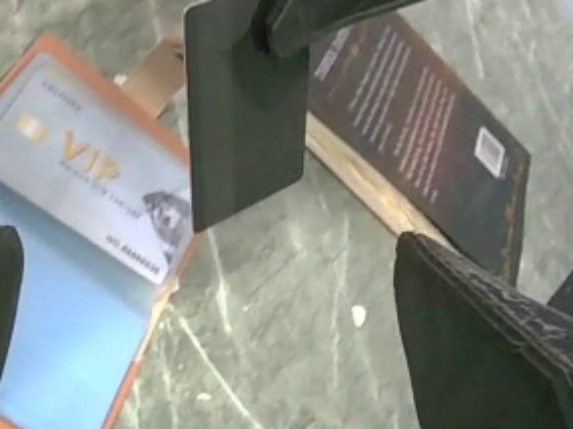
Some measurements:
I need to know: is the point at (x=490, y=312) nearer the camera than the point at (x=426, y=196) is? yes
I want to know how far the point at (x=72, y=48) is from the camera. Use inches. 13.1 inches
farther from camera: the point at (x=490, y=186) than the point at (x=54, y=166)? yes
